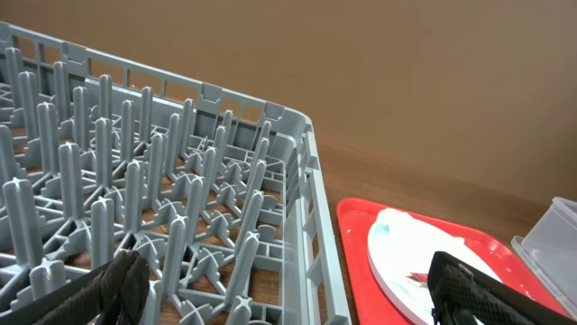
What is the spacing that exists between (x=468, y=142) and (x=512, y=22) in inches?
9.40

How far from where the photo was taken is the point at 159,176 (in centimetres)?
30.0

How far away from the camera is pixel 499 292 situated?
66mm

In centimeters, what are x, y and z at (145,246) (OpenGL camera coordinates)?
(-12.0, -6.9, -24.3)

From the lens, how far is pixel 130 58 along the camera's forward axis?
54.9cm

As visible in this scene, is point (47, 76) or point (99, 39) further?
point (99, 39)

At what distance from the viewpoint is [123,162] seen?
1.149 feet

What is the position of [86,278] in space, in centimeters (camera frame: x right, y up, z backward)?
(-5.0, -2.9, -7.2)

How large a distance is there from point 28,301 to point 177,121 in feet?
0.704

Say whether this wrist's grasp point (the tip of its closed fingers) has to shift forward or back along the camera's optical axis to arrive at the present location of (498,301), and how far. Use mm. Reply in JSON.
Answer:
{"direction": "back", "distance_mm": 31}

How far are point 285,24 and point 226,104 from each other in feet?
0.607

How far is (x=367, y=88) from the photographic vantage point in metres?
0.581

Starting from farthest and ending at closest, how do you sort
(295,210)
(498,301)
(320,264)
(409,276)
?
1. (409,276)
2. (295,210)
3. (320,264)
4. (498,301)

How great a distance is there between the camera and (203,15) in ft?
1.688

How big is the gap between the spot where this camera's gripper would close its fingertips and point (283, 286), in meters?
0.201

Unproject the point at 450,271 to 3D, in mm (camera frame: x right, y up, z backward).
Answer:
(46, -31, -83)

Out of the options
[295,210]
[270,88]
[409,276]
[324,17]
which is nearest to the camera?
[295,210]

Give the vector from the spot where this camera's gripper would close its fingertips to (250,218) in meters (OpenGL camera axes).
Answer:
(-0.034, -0.016, -0.170)

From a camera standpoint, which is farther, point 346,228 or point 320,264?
point 346,228

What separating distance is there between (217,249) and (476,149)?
24.42 inches

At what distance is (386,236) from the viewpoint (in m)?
0.390

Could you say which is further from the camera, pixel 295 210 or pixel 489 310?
pixel 295 210

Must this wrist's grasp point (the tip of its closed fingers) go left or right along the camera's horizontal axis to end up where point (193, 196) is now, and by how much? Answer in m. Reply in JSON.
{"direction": "left", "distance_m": 0.081}

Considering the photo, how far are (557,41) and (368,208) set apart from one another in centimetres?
48.4

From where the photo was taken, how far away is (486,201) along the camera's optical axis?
63.2 cm

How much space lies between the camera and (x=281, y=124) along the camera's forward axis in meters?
0.442

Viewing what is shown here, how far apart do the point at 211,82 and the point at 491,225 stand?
1.972 ft
